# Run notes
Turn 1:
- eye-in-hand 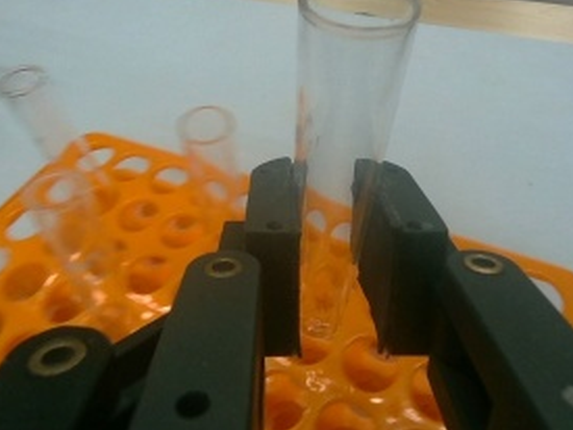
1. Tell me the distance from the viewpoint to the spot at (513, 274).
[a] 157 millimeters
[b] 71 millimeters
[b] 71 millimeters
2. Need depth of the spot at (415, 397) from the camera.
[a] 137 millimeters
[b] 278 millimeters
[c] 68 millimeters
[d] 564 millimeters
[a] 137 millimeters
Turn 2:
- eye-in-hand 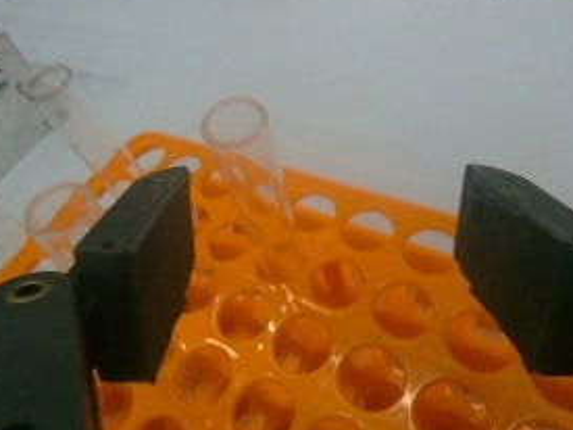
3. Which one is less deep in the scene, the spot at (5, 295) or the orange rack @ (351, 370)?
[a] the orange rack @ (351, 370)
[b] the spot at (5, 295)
[b] the spot at (5, 295)
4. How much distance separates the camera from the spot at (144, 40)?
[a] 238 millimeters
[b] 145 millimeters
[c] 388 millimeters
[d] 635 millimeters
[c] 388 millimeters
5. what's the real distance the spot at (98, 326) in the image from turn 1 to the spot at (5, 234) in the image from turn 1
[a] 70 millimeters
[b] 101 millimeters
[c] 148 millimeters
[a] 70 millimeters
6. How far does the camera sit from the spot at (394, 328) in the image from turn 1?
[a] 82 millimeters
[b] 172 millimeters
[a] 82 millimeters
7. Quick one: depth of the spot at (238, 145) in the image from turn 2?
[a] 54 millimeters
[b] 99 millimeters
[b] 99 millimeters
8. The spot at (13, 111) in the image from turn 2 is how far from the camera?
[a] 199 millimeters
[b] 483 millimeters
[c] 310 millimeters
[c] 310 millimeters
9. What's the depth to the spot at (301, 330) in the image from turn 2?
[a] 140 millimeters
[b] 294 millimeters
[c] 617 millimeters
[a] 140 millimeters
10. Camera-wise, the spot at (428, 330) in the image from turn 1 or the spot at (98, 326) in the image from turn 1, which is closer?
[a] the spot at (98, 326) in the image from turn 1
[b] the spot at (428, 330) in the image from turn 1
[b] the spot at (428, 330) in the image from turn 1
